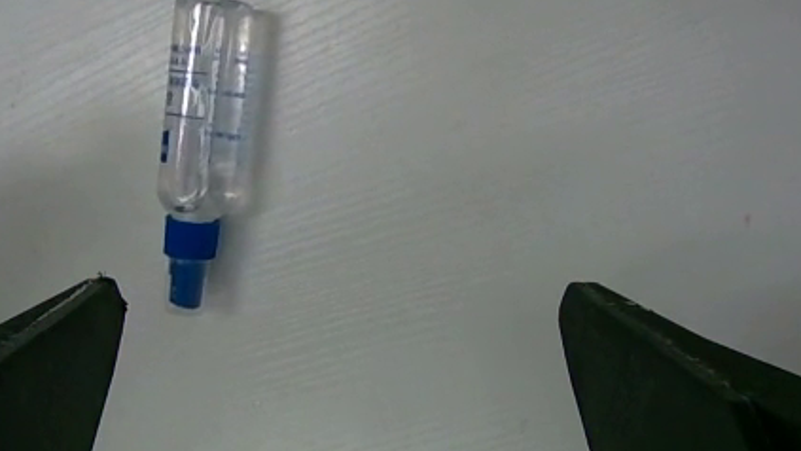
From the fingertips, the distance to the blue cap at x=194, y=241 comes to 0.166 m.
